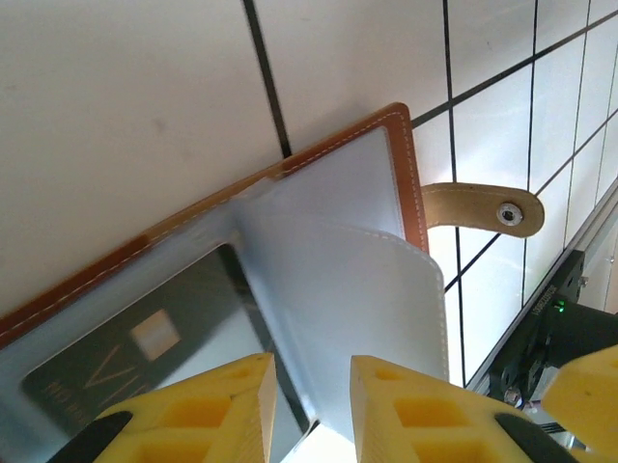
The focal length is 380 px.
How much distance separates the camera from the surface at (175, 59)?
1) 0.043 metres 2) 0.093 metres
2
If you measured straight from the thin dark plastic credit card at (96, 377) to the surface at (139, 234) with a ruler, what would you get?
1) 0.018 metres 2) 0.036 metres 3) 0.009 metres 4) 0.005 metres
2
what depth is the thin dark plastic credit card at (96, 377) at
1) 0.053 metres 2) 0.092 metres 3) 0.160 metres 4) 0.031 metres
2
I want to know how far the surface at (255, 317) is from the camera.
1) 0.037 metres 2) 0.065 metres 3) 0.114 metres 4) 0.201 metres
3
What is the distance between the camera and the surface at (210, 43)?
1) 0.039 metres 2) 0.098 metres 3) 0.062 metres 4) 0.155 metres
2
